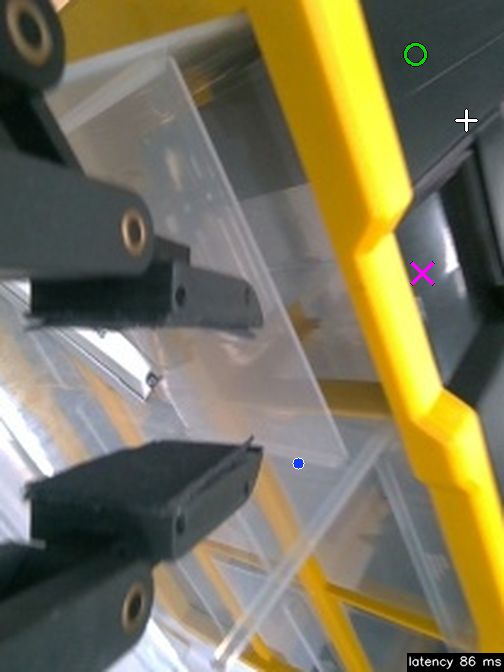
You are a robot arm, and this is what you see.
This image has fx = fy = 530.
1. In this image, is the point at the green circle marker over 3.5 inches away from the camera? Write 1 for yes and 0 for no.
1
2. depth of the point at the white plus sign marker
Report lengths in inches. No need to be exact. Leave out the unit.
6
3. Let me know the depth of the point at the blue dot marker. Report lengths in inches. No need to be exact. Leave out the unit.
6
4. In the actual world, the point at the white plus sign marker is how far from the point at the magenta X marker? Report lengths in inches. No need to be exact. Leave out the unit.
2
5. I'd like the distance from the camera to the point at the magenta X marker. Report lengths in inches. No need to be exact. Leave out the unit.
6
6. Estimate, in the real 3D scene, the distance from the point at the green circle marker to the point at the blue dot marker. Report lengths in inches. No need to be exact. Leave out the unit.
5
